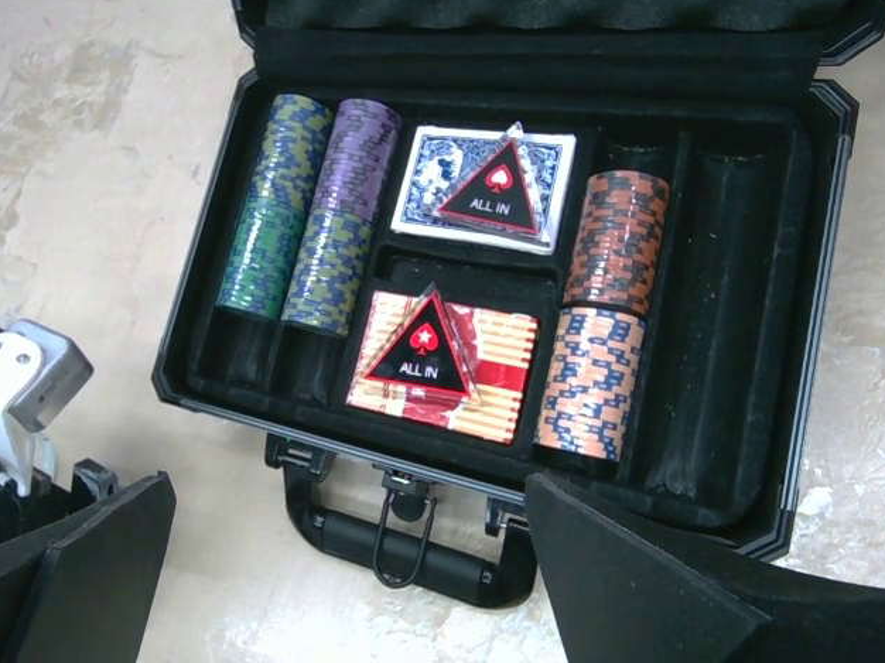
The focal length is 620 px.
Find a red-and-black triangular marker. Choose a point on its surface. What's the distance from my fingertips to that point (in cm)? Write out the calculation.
Where the fingertips would meet: at (348, 483), depth: about 14.6 cm
Red-and-black triangular marker: at (491, 200), depth: about 32.8 cm
Forward = object depth - fingertip depth = 32.8 - 14.6 = 18.2 cm
Right of the fingertips: about 7.3 cm
Down from the fingertips: about -10.6 cm
Total distance = sqrt(forward^2 + right^2 + down^2) = sqrt(18.2^2 + 7.3^2 + (-10.6)^2) = 22.3 cm
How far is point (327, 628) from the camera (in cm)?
34.6
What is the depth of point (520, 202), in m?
0.32
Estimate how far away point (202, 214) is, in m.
0.37
